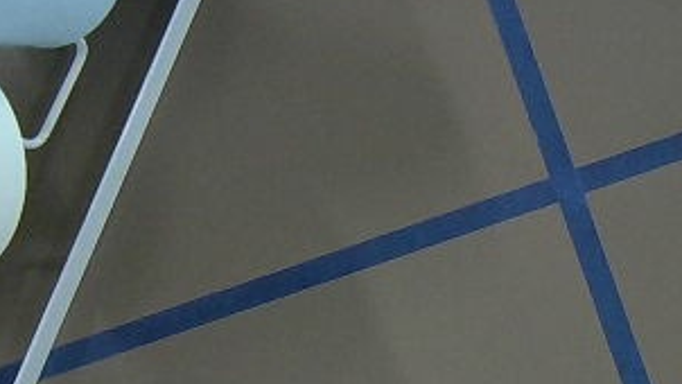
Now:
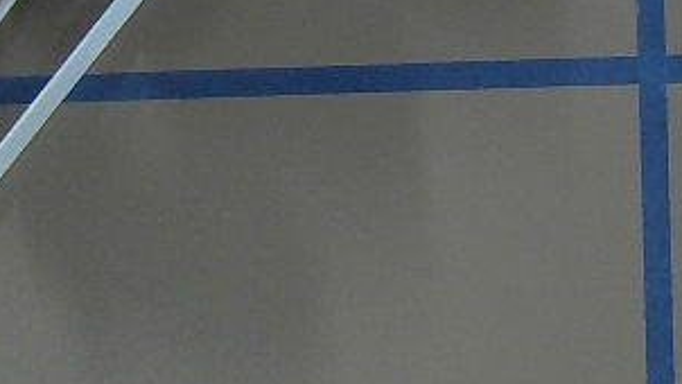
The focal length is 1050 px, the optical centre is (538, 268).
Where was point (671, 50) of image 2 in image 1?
[579, 163]
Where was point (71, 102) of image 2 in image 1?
[46, 378]
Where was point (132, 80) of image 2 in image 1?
[96, 341]
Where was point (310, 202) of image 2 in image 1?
out of view
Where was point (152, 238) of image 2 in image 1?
out of view
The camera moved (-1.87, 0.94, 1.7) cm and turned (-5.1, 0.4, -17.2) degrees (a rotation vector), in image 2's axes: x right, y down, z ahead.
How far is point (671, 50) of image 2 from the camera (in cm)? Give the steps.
Match in image 1: (579, 163)
Lens distortion: small
With the camera's turn undone = (579, 163) rotated by (5.1, -0.4, 17.2) degrees = (616, 85)
Disparity in x = 616 - 671 = -55 px
Pixels from centre = 616 - 538 = 78 px
Depth = (focal length * move right - pixels from centre * move ahead) / disparity = (1050 * (-1.87) - 78 * 1.7) / (-55) = (-1963.5 - 132.6) / (-55) = -2096.1 / (-55) = 38.1 cm
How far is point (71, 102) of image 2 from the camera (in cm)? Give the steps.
Match in image 1: (46, 378)
Lens distortion: small
With the camera's turn undone = (46, 378) rotated by (5.1, -0.4, 17.2) degrees = (40, 134)
Disparity in y = 134 - 102 = 32 px
Pixels from centre = 134 - 268 = -134 px
Depth = (focal length * move down - pixels from centre * move ahead) / disparity = (1050 * 0.94 - (-134) * 1.7) / 32 = (987 - (-227.8)) / 32 = 1214.8 / 32 = 38.0 cm
